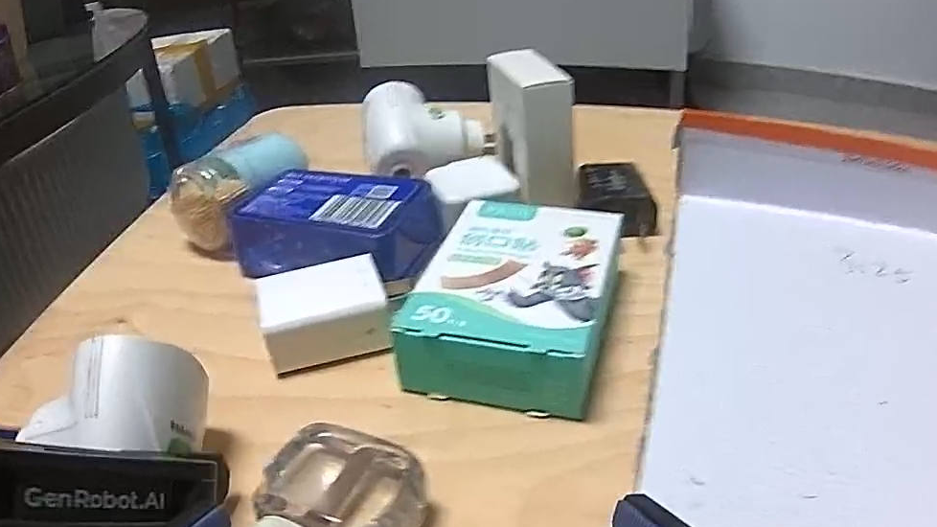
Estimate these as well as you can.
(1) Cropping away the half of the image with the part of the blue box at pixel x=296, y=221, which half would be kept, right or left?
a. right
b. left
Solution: a. right
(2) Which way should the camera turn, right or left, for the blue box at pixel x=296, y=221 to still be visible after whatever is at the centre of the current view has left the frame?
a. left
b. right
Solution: a. left
